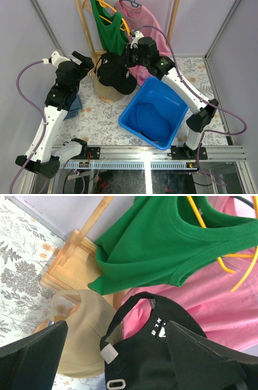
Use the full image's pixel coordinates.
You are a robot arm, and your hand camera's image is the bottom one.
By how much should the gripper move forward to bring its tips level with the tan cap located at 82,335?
2.4 in along the approach axis.
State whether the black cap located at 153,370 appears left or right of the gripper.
It's right for the black cap located at 153,370.
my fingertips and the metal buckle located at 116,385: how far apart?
The fingertips are 3.6 in from the metal buckle located at 116,385.
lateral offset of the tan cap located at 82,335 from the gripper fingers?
Around 2.4 in to the left.
